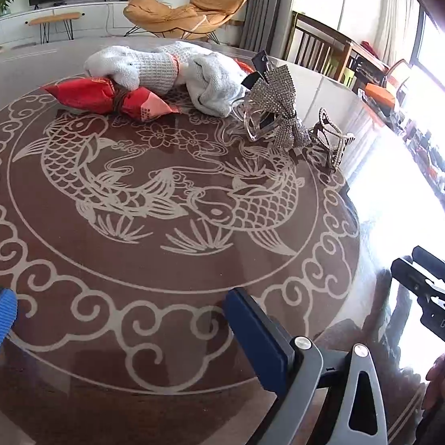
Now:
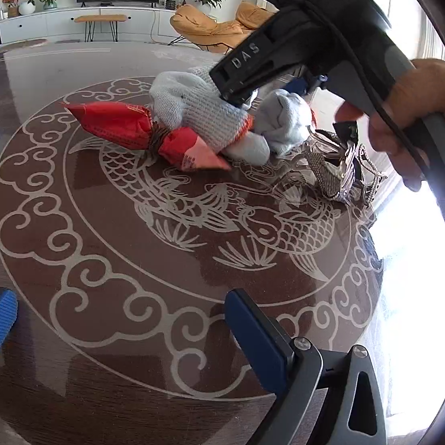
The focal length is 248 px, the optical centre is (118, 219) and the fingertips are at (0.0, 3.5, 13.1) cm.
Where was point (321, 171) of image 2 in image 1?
[276, 139]
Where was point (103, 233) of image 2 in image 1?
[46, 237]
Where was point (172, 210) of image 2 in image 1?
[115, 204]
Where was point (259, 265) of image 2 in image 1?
[213, 248]
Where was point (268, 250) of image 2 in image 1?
[222, 230]
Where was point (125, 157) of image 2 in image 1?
[66, 157]
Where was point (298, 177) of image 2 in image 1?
[253, 150]
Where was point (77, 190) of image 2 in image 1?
[20, 197]
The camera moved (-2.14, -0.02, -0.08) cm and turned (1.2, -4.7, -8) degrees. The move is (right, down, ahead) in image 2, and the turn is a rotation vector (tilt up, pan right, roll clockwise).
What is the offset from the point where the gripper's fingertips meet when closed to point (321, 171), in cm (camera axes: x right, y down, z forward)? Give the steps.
In image 1: (276, 139)
Lens distortion: too large to triangulate
Depth by eye ≈ 15.3 cm
Right of the camera ≈ 17.1 cm
Down from the camera ≈ -4.0 cm
Offset = (right, down, depth) - fingertips = (17.1, -4.0, 15.3) - (0.0, 3.5, 13.1) = (17.1, -7.5, 2.2) cm
Between the fingers? no
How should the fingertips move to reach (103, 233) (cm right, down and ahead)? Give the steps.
In image 1: (46, 237)
Lens distortion: small
Corrected for the turn = (46, 237) rotated by (-1.2, 4.7, 8) degrees = (65, 233)
Disparity in x = 65 - 103 = -38 px
Pixels from centre = 65 - 118 = -53 px
Depth = (focal length · move right - pixels from centre · move ahead) / disparity = (248 · (-2.14) - (-53) · (-0.08)) / (-38) = (-530.72 - 4.24) / (-38) = -534.96 / (-38) = 14.1 cm
Right of the camera = (x - centre x) · depth / focal length = (103 - 118) · 14.1 / 248 = -0.9 cm
Down from the camera = (y - centre y) · depth / focal length = (233 - 219) · 14.1 / 248 = 0.8 cm
Offset = (right, down, depth) - fingertips = (-0.9, 0.8, 14.1) - (0.0, 3.5, 13.1) = (-0.9, -2.7, 1.0) cm
Between the fingers? no
